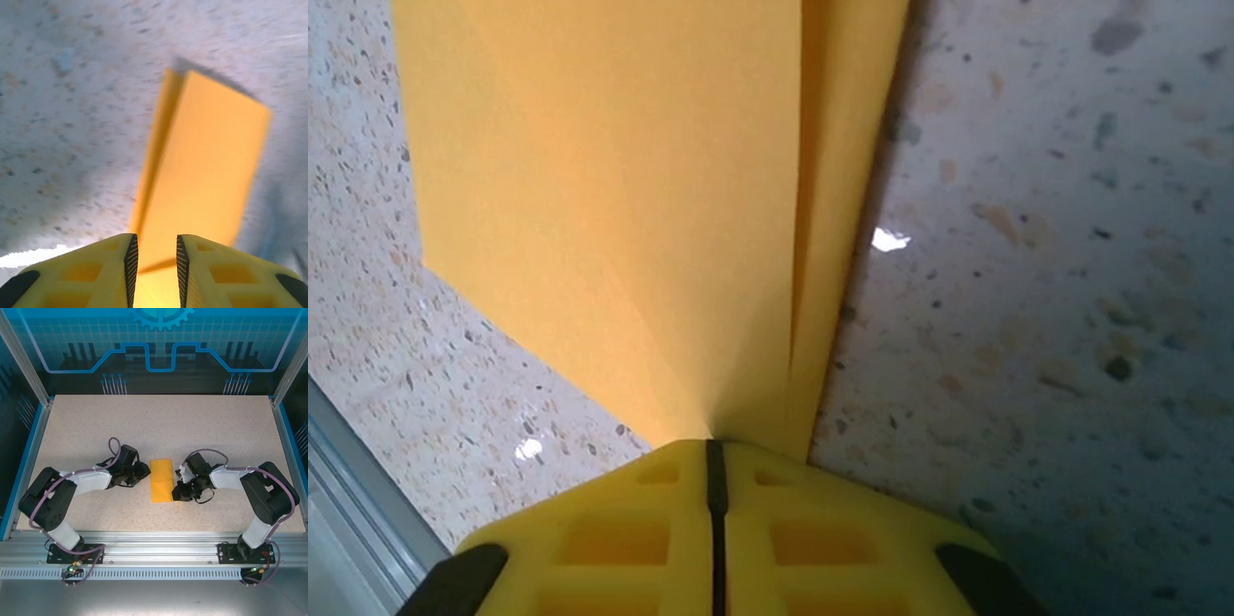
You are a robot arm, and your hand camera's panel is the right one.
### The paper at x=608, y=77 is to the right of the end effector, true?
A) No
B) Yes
A

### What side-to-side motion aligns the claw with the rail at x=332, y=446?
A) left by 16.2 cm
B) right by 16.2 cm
A

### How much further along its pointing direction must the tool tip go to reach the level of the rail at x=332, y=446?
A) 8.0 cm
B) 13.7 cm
B

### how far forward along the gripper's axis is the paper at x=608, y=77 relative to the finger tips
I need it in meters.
0.013 m

